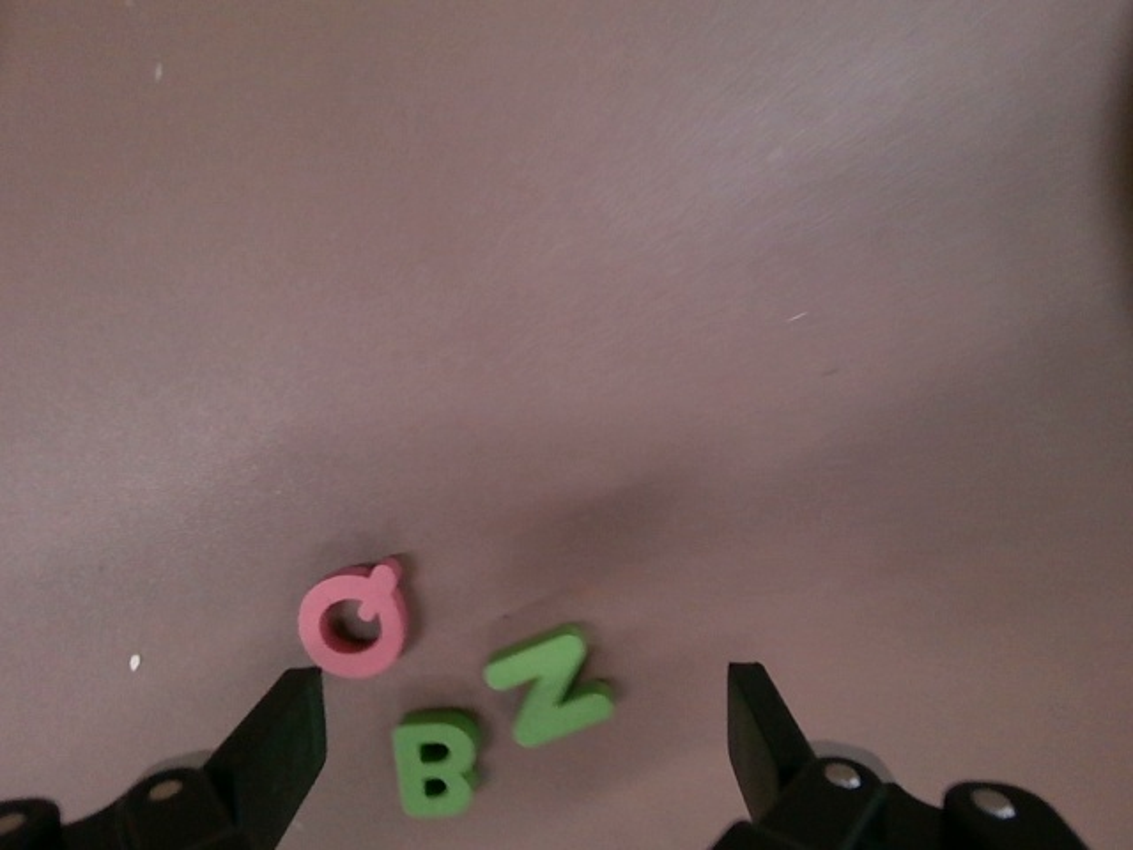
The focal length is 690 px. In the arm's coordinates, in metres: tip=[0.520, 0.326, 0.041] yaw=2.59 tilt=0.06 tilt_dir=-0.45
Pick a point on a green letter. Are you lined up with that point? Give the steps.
Green letter: pixel (434, 742)
Going straight down, the gripper lands at: (542, 602)
Offset right in the image ≈ -0.036 m
Offset up in the image ≈ -0.045 m
Image right, in the arm's axes = (cos(yaw), sin(yaw)) = (cos(2.59), sin(2.59)) = (-0.852, 0.524)
Image up, in the arm's axes = (-sin(yaw), cos(yaw)) = (-0.524, -0.852)
Move = offset right × image right + offset up × image up = -0.036 × (-0.852, 0.524) + (-0.045) × (-0.524, -0.852) = (0.054, 0.019) m
New position = tip + move = (0.520, 0.326) + (0.054, 0.019) = (0.574, 0.345) m
Distance to move = √(0.054² + 0.019²) = 0.057 m
Lined up (within 0.02 m)? 0.057 ≥ 0.02, so no
